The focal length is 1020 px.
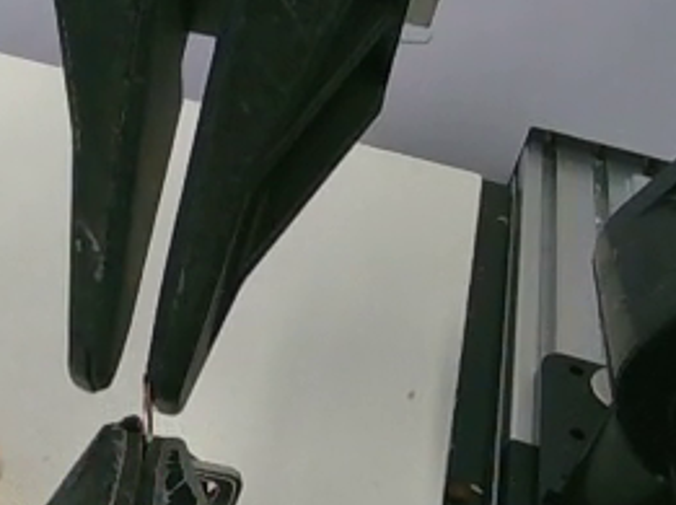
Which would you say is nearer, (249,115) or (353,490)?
(249,115)

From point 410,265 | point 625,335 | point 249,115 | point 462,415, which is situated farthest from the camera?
point 410,265

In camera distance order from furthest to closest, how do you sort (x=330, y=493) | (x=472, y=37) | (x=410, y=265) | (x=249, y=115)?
(x=472, y=37) → (x=410, y=265) → (x=330, y=493) → (x=249, y=115)

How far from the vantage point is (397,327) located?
468 mm

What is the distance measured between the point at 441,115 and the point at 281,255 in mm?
188

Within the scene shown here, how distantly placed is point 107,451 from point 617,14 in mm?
519

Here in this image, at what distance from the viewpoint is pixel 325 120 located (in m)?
0.189

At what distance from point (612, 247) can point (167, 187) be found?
0.836 ft

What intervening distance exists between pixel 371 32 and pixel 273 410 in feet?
0.840

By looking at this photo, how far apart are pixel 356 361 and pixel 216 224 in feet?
0.981

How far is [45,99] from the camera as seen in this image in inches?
22.04

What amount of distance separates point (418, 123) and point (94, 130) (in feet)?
1.647

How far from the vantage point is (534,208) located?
58.0 centimetres

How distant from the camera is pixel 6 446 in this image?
35.9 cm

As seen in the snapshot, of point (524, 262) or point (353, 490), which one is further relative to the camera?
point (524, 262)

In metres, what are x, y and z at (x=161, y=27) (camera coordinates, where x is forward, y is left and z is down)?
(0.150, 0.026, -0.033)

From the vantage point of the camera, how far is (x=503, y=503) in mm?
391

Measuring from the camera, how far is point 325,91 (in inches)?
6.20

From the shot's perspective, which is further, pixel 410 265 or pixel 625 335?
pixel 410 265

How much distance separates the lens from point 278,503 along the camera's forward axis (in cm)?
37.0

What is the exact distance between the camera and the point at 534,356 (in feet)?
1.544

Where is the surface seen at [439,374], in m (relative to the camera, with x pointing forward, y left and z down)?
(0.448, -0.042, 0.053)

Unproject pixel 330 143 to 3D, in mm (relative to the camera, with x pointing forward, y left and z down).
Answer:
(192, 2, -20)
